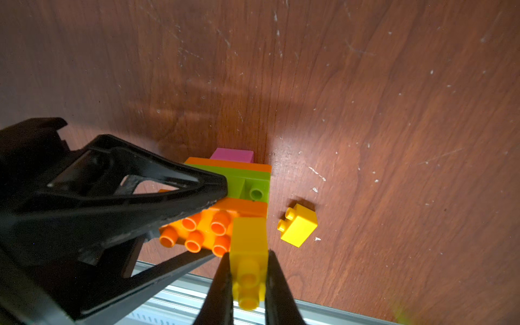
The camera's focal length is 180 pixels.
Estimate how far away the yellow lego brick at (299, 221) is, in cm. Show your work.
True size ≈ 3.3 cm
Opposite edges: (286, 241), (308, 209)
Size in the image = √((308 - 286)² + (241 - 209)²) = 39 px
Distance from the camera = focal length · true size / size in the image = 180 · 3.3 / 39 = 15.2 cm
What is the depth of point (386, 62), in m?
0.10
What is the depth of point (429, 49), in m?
0.10
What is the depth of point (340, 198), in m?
0.15
